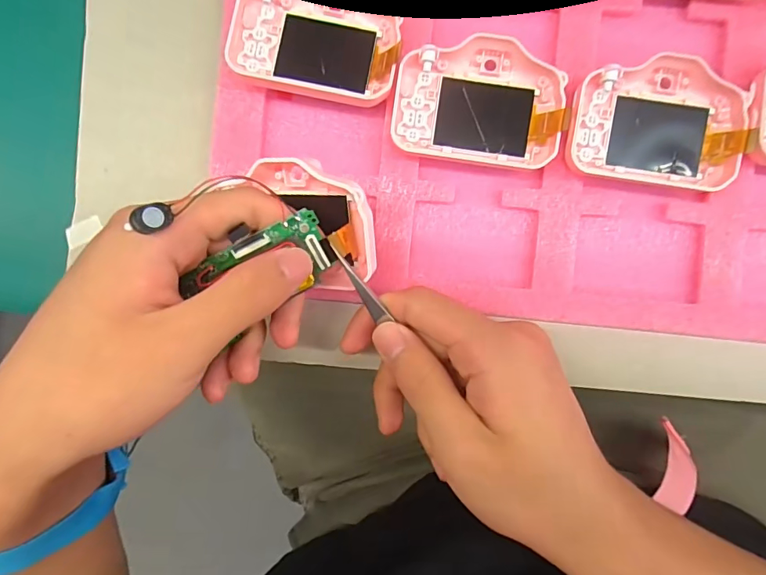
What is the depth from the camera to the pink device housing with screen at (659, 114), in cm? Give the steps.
Opposite edges: (570, 122), (748, 122)
True span across the line of sight: about 9.0 cm
Apparent span = 748 - 570 = 178 px
Focal length: about 470 px
Distance = focal length * true span / apparent span = 470 * 9.0 / 178 = 23.8 cm
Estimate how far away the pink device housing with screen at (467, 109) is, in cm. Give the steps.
Opposite edges: (393, 103), (565, 103)
True span across the line of sight: about 8.8 cm
Apparent span = 565 - 393 = 172 px
Distance = focal length * true span / apparent span = 470 * 8.8 / 172 = 24.0 cm
